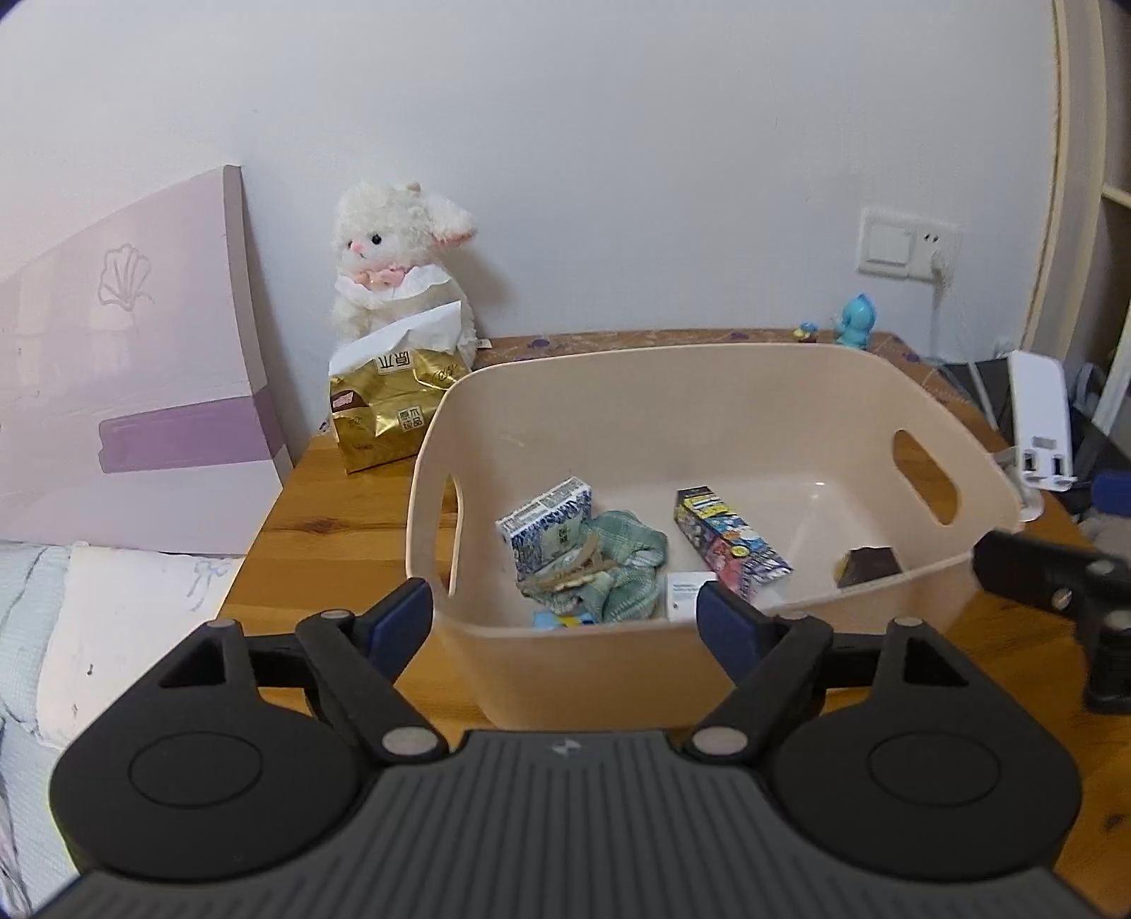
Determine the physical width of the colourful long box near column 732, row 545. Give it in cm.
About 3.5 centimetres.
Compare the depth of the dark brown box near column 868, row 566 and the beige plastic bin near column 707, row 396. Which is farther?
I'd go with the beige plastic bin.
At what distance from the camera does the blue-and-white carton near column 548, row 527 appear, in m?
The depth is 0.309 metres.
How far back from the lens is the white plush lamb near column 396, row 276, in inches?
Roughly 18.7 inches from the viewpoint.
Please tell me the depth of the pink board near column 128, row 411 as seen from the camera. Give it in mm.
Estimated at 559 millimetres.
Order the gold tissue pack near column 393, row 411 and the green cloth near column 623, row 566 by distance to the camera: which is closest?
The green cloth, by the look of it.
